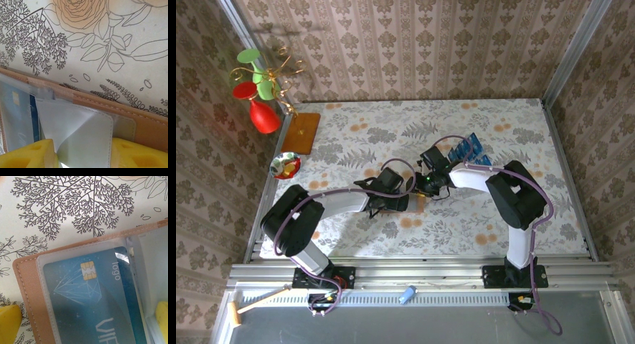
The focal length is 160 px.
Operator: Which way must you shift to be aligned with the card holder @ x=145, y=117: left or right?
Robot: right
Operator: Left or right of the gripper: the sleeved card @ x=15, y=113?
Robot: left
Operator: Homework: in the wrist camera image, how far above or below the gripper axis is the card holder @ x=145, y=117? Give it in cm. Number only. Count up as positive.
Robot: +2.3
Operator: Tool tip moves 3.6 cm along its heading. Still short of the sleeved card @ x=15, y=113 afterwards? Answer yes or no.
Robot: yes
